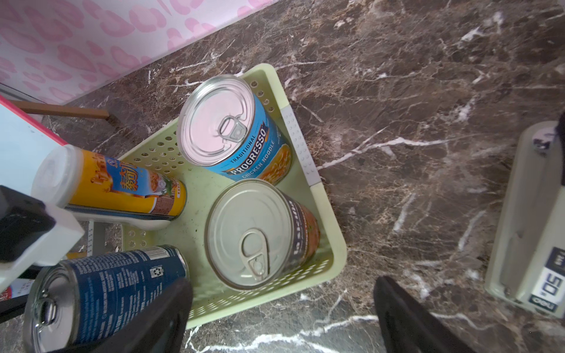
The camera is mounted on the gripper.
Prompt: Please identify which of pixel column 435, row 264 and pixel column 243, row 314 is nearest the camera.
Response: Closer: pixel column 435, row 264

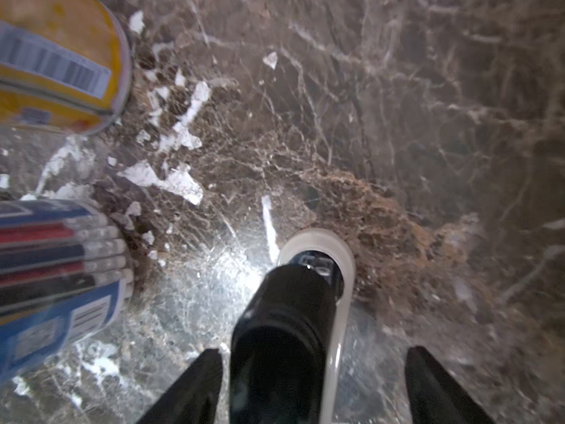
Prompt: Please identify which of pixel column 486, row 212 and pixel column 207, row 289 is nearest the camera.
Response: Closer: pixel column 486, row 212

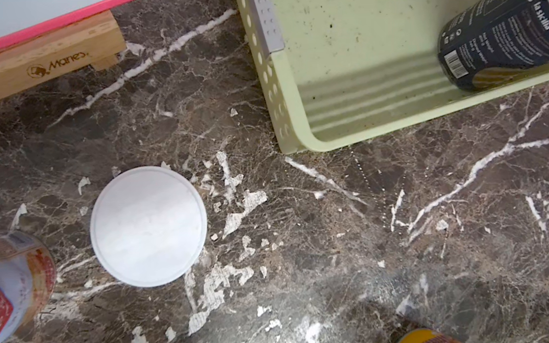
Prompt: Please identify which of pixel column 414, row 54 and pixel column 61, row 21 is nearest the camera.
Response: Closer: pixel column 61, row 21

